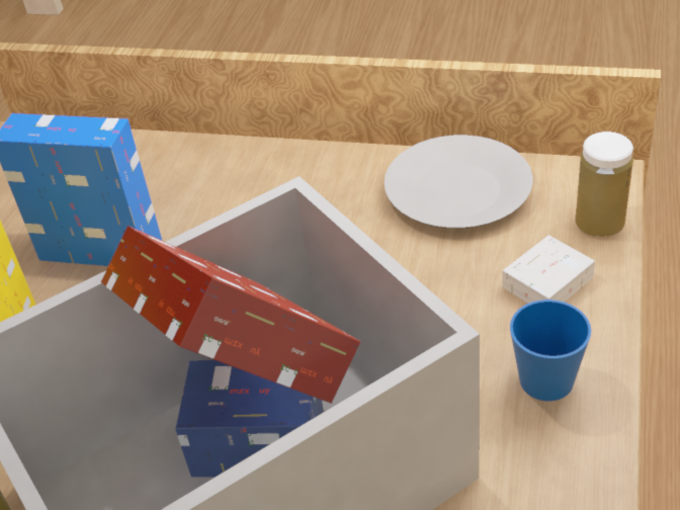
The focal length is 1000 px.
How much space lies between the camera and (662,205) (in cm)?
260.5

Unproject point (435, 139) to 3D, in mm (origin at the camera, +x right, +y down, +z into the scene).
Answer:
(138, -167, 1444)

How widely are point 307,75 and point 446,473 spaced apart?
27.72 inches

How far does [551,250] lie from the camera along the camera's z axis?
124.1cm

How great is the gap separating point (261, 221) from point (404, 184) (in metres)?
0.37

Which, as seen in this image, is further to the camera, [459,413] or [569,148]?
[569,148]

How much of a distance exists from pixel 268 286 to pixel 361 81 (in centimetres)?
46.0

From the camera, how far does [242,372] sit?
106.3cm

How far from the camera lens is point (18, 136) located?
4.028ft

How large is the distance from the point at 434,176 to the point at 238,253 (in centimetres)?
42.7

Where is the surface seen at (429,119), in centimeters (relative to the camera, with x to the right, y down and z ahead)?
(13.3, -20.1, 149.0)

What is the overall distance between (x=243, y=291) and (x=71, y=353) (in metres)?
0.28

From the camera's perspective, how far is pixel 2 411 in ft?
3.30

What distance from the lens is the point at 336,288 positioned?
1.11 m

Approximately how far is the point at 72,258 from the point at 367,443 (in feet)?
2.04

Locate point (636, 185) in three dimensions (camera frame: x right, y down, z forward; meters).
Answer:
(0.404, -0.094, 1.363)

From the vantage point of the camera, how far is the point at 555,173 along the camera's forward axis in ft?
4.59

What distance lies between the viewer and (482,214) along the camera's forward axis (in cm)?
133.8

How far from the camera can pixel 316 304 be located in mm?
1185
